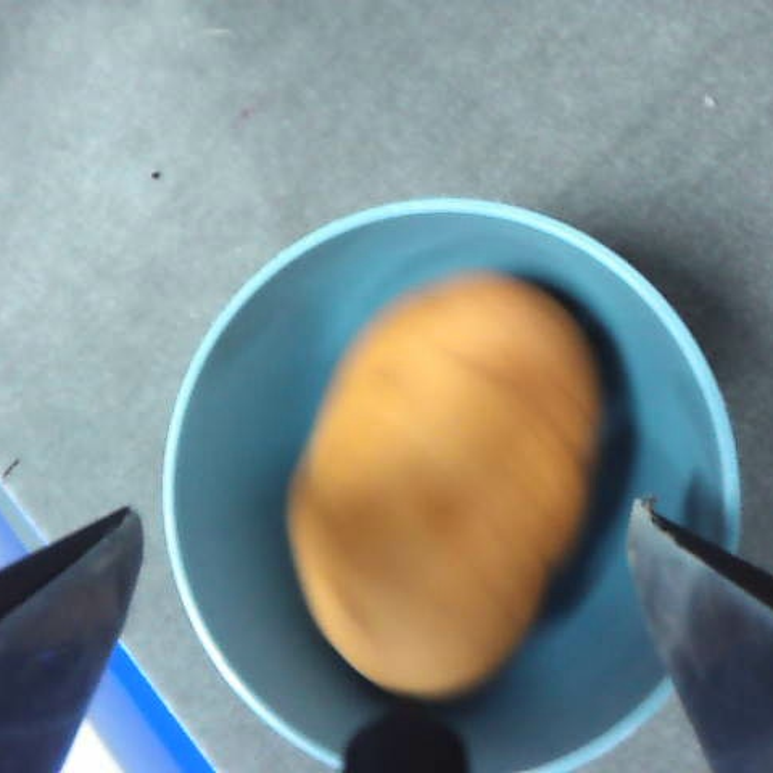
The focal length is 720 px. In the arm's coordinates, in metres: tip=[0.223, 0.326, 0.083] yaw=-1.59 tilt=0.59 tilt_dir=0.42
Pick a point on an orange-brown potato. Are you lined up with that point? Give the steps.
Orange-brown potato: pixel (442, 482)
Going straight down, the gripper lands at: (416, 521)
Offset right in the image: about 0.006 m
Offset up in the image: about 0.008 m
Image right, in the arm's axes = (cos(yaw), sin(yaw)) = (cos(-1.59), sin(-1.59)) = (-0.019, -1.000)
Image up, in the arm's axes = (-sin(yaw), cos(yaw)) = (1.000, -0.019)
Move = offset right * image right + offset up * image up = 0.006 * (-0.019, -1.000) + 0.008 * (1.000, -0.019) = (0.008, -0.006) m
Target = tip + move = (0.223, 0.326) + (0.008, -0.006) = (0.231, 0.320) m
Length of the move = sqrt(0.008^2 + (-0.006)^2) = 0.010 m
Lined up (within 0.02 m)? 0.010 < 0.02, so yes
